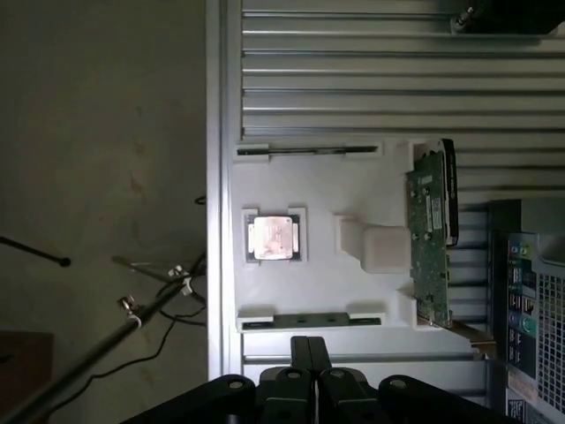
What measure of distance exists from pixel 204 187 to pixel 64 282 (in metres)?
0.605

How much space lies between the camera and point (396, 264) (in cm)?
21.4

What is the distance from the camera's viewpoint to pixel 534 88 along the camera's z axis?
1.199 feet

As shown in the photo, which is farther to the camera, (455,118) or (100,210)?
(100,210)

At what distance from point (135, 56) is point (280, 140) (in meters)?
1.133

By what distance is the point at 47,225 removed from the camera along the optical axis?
4.012 ft

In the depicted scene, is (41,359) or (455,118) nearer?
(455,118)

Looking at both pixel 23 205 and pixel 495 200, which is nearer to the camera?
pixel 495 200

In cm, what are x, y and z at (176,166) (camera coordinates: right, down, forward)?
(-36.9, -17.3, 121.1)

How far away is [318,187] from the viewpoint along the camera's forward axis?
35.4 cm

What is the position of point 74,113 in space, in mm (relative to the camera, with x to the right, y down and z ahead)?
(-739, -366, 1226)

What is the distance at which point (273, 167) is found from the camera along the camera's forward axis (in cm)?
35.4

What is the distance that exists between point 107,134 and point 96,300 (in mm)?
589

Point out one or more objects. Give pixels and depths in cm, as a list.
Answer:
- ram (300,319): 34.5 cm
- ribbed metal table (396,71): 36.3 cm
- white tray (353,190): 35.4 cm
- computer case (530,353): 31.8 cm
- green card (429,255): 30.3 cm
- raised white block (381,248): 21.4 cm

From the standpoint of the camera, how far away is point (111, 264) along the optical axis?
1219 millimetres

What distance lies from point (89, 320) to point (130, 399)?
318 millimetres

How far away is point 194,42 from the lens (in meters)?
1.210

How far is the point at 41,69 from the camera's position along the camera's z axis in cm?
123.1
